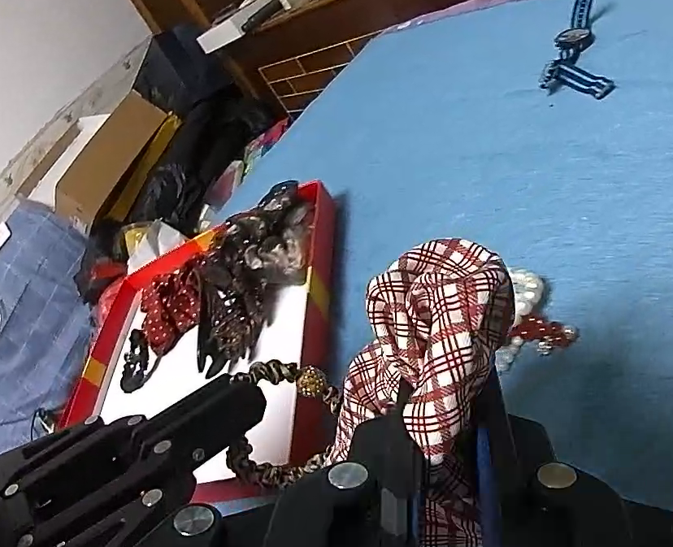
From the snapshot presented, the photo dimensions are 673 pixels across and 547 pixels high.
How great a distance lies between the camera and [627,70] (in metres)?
0.36

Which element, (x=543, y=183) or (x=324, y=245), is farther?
(x=324, y=245)

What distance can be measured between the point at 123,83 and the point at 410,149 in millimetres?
1554

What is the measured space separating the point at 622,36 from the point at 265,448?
0.49 meters

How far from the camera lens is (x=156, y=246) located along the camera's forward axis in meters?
1.04

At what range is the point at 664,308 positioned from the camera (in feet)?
0.69

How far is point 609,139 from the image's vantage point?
0.32 meters

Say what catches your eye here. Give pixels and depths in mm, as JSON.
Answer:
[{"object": "plaid scrunchie", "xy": [439, 338], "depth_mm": 91}]

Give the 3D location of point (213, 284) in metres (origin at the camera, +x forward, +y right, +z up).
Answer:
(0.377, -0.095, -0.009)

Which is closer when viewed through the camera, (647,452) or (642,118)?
(647,452)

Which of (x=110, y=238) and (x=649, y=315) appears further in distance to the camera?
(x=110, y=238)

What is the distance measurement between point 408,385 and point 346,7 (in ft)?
3.34

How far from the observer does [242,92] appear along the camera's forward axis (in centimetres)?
145.0

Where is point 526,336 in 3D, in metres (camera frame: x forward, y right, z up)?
(0.246, 0.098, -0.034)

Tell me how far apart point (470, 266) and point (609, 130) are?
306mm

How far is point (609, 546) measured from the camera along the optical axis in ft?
0.17

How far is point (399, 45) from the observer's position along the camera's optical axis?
2.257 feet

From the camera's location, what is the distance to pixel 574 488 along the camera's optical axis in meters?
0.07
